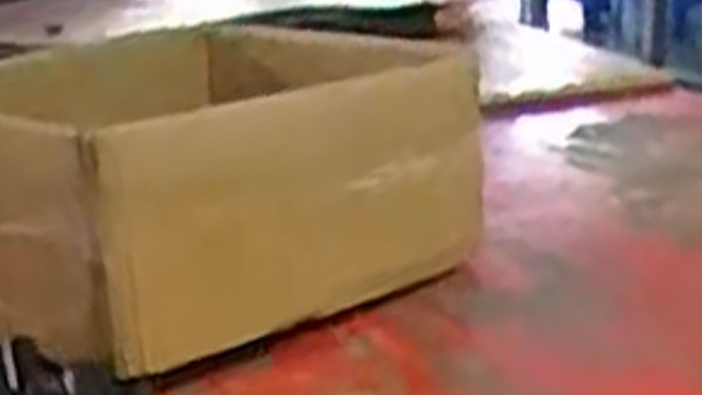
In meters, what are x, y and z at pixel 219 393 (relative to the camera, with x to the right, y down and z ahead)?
(-0.091, 0.135, 1.035)

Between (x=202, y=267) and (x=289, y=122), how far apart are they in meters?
0.126

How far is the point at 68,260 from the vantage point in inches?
42.39

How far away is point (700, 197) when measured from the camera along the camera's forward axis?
1530 mm

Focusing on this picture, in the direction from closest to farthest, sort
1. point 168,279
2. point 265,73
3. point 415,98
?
point 168,279
point 415,98
point 265,73

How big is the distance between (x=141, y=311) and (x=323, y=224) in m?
0.156

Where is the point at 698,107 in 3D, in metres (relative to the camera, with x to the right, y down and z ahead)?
(0.450, -0.116, 1.948)

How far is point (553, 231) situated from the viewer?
1467 mm

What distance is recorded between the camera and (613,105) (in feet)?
6.464

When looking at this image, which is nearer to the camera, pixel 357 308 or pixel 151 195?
pixel 151 195

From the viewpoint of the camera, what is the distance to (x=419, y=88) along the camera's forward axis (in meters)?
1.202

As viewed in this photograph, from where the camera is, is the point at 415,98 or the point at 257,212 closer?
the point at 257,212

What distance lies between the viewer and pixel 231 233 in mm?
1059

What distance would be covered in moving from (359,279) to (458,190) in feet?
0.424

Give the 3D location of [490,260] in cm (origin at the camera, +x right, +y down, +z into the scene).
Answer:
(12.5, 5.6, 135.0)

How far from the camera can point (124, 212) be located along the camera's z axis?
1.013 m

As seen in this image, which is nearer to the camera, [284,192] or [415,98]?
[284,192]

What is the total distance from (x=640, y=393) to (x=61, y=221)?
0.411m

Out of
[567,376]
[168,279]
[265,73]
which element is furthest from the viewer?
[265,73]

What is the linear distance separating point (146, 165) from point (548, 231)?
569 millimetres

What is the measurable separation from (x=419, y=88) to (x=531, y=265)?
234mm

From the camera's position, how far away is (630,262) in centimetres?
144.0

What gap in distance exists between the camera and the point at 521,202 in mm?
1493
